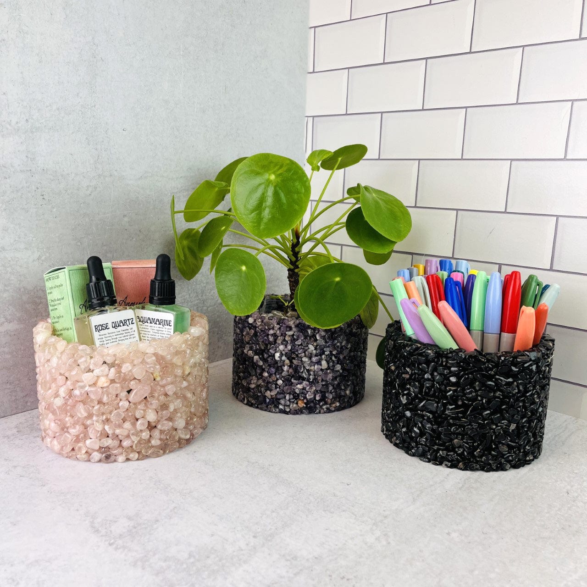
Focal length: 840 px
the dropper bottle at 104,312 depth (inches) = 28
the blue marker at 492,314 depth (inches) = 28
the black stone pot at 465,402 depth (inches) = 27
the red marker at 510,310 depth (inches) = 28
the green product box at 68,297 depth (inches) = 28
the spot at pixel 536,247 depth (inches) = 33
